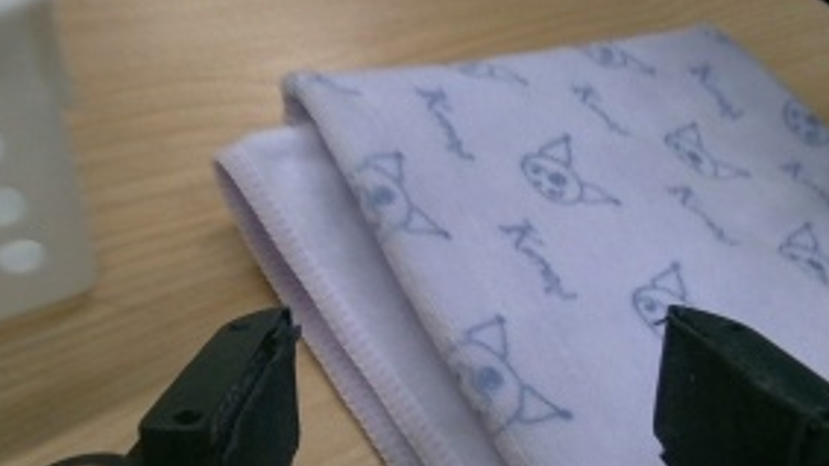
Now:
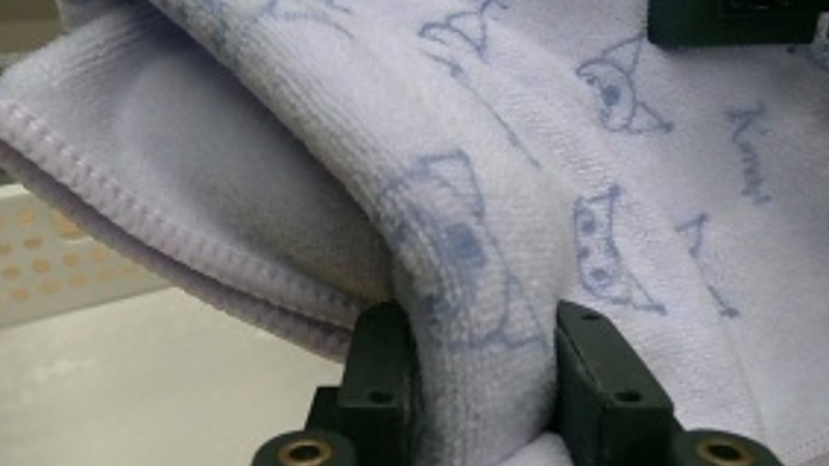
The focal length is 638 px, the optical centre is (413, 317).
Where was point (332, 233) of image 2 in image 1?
moved
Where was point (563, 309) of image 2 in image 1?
moved
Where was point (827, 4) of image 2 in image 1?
moved
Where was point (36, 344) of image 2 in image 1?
out of view
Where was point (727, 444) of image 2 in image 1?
on the gripper
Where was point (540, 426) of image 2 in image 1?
moved
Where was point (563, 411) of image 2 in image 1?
on the gripper
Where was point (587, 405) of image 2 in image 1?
on the gripper
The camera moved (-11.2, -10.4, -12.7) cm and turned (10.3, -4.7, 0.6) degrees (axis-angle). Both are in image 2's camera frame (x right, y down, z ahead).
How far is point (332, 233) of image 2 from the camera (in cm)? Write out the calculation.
Same point in image 1: it moved, so can't triangulate
Depth by eye ≈ 9.9 cm
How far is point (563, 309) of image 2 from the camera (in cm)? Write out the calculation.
Same point in image 1: it moved, so can't triangulate
Depth by eye ≈ 9.9 cm
